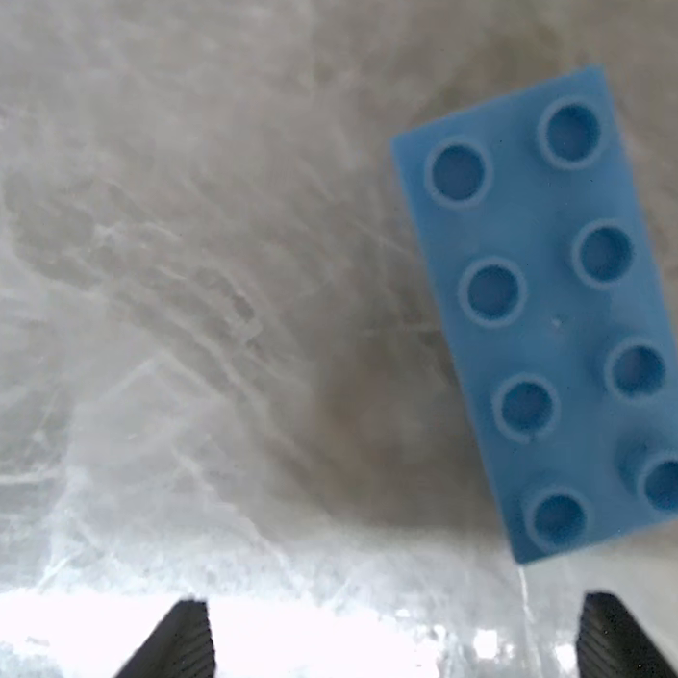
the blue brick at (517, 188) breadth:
3.1 centimetres
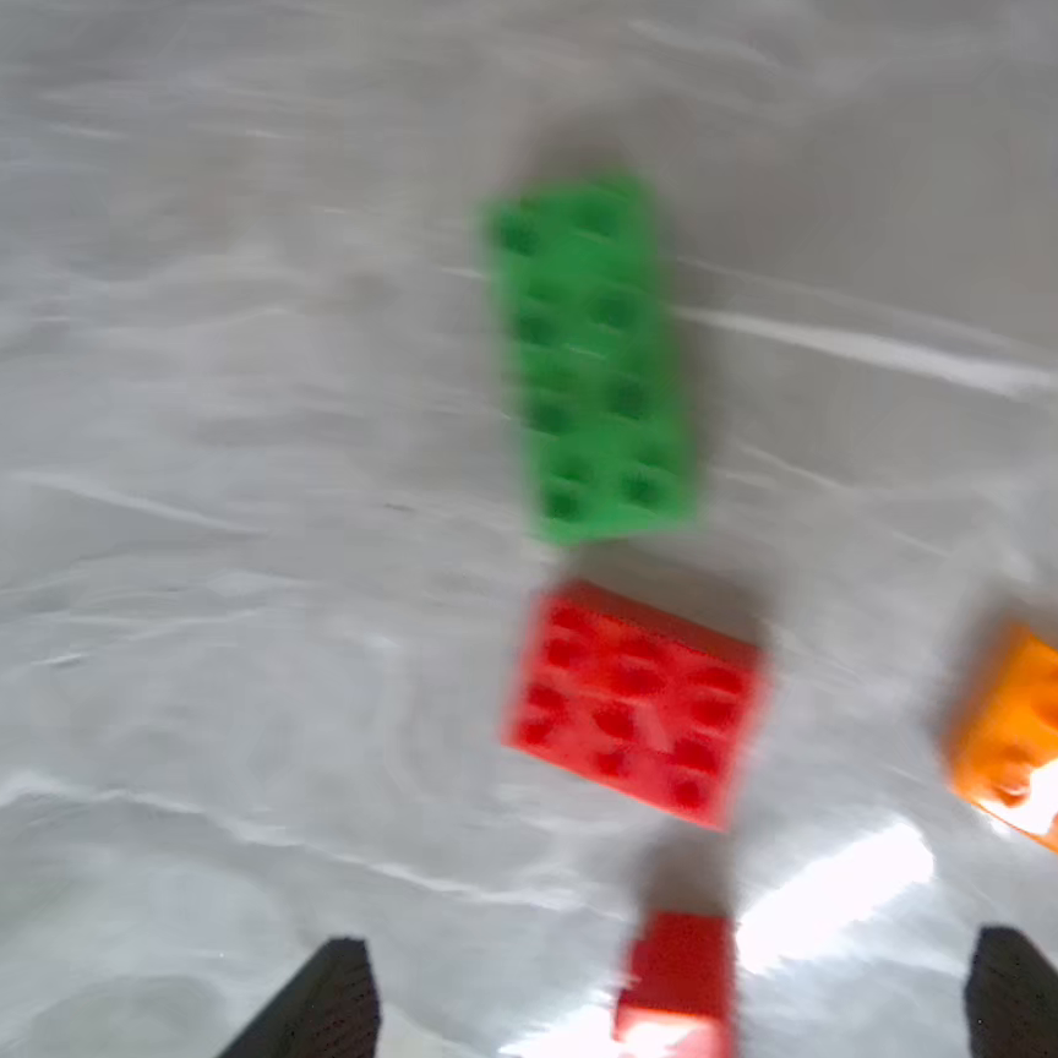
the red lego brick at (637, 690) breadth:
4.7 centimetres
